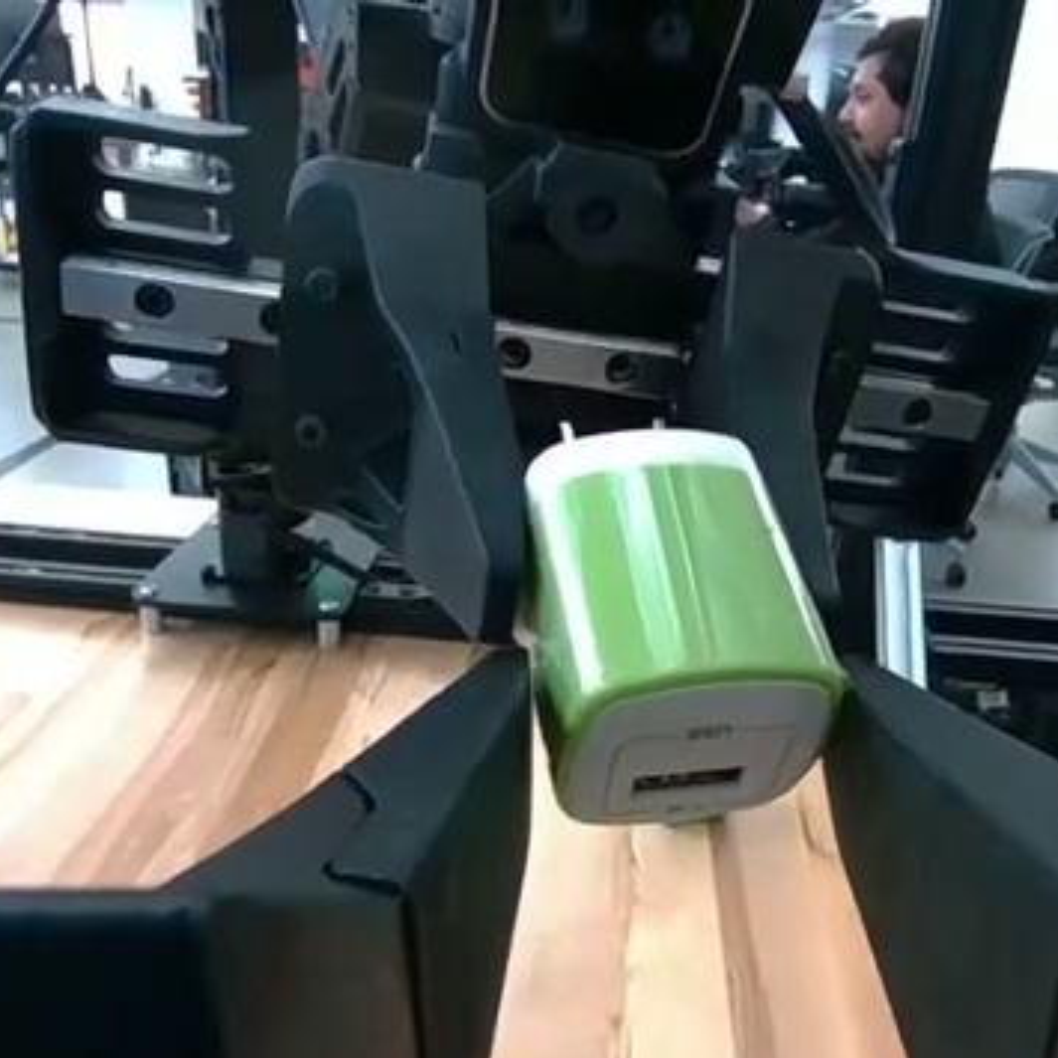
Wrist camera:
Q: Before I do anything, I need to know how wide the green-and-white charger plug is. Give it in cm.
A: It's about 2.9 cm across.
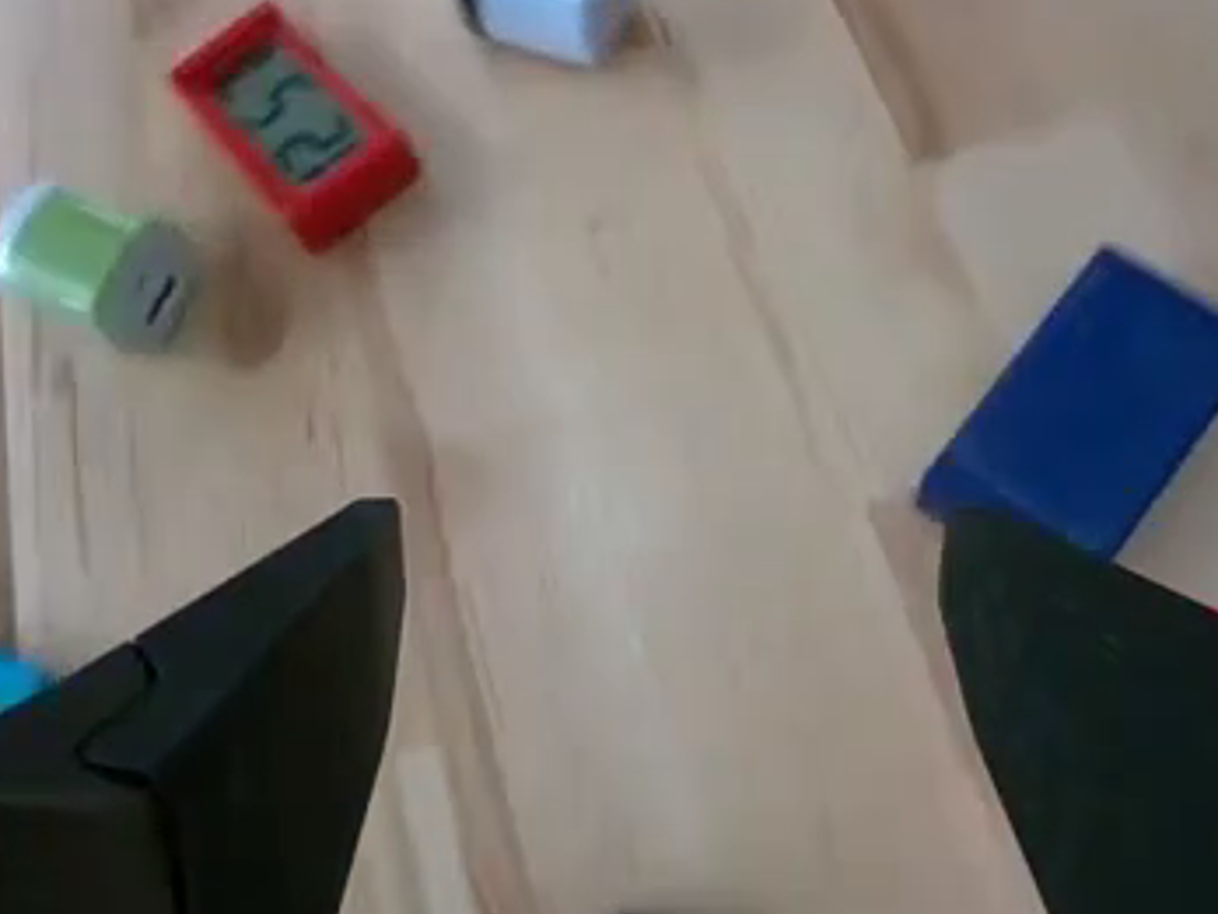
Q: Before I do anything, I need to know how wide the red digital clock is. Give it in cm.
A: It's about 3.4 cm across.
